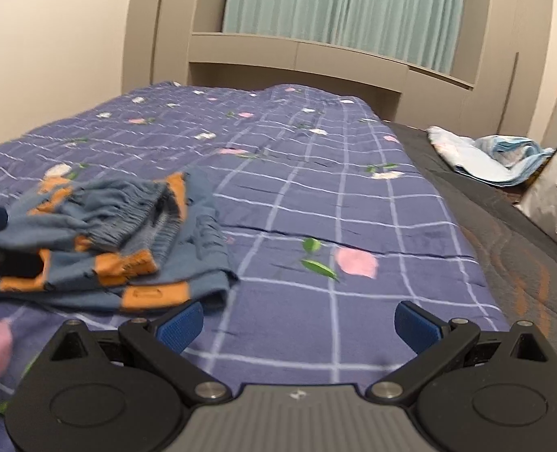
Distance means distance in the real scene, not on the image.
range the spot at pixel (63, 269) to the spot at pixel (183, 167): 24.3 centimetres
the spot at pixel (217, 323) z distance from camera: 17.5 centimetres
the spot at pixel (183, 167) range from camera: 37.7 centimetres
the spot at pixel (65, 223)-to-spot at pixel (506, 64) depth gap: 112.1 centimetres
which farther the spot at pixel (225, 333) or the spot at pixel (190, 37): The spot at pixel (190, 37)
